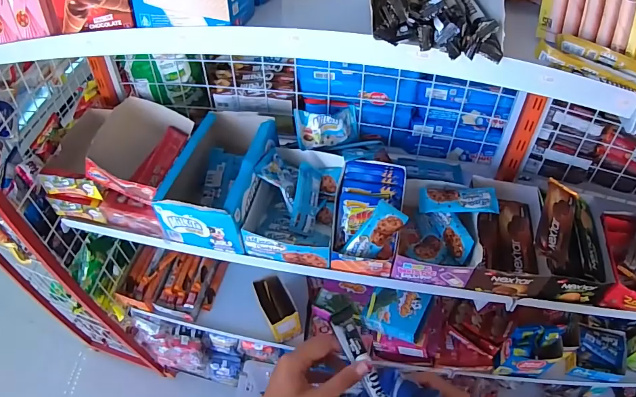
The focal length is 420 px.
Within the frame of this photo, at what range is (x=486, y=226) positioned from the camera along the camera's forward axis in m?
0.683

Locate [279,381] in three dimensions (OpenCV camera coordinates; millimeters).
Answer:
(-35, 162, 343)

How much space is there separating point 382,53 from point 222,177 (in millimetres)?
466

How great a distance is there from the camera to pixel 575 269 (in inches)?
22.13

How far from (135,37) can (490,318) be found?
927mm

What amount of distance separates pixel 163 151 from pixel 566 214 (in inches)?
27.74

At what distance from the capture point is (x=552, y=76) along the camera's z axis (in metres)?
0.323

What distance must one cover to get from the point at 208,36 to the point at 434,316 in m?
0.769

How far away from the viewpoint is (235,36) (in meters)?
0.367

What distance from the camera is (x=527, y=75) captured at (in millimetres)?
327

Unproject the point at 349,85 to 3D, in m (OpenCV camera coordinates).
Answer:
(0.056, -0.206, 0.739)

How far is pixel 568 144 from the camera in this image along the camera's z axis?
2.325 feet

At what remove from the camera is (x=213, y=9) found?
348mm

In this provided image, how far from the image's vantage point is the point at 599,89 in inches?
12.50

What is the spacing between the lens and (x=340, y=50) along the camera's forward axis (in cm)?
35.4

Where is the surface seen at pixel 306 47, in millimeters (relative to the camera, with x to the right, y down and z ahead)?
(-11, -136, 357)
